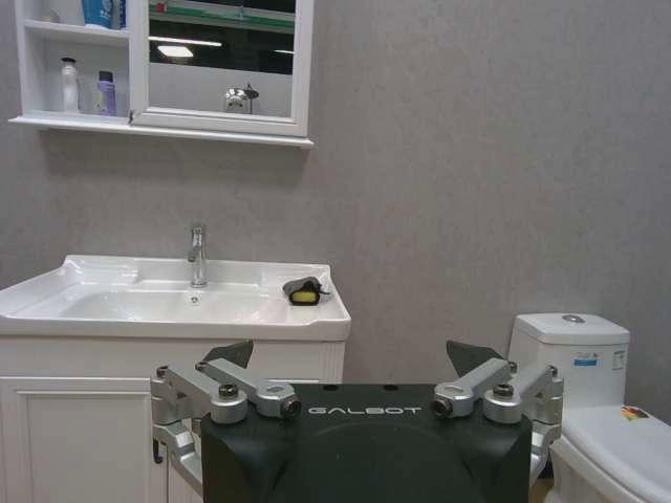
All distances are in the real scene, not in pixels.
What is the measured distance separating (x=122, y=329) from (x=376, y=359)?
2.853ft

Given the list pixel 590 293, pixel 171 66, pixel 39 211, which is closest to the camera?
pixel 171 66

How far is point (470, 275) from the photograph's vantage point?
1.414 m

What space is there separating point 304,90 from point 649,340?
1.576m

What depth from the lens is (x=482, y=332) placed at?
1.461 meters

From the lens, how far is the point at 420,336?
143.6cm

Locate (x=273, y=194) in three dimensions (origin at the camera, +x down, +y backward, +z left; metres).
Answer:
(-0.194, -1.283, 0.177)

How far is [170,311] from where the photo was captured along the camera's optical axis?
46.17 inches

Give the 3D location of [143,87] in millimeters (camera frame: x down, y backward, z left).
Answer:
(-450, -1080, 496)

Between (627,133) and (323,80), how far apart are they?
105.4cm

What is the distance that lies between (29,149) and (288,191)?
759 millimetres

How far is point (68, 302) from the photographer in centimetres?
102.8

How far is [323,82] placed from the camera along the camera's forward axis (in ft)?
4.069

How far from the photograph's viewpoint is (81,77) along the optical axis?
1.157 m

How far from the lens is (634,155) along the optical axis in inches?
55.10

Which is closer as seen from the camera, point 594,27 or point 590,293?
point 594,27

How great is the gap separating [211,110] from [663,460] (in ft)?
5.045

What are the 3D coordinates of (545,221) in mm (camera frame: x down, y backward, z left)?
(-121, -1408, -750)

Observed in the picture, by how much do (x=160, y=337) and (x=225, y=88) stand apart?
696 millimetres

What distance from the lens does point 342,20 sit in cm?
121.4

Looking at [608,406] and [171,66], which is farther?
[608,406]

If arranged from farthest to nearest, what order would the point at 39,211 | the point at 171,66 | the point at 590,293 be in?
the point at 590,293
the point at 39,211
the point at 171,66

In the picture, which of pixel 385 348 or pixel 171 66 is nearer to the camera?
pixel 171 66
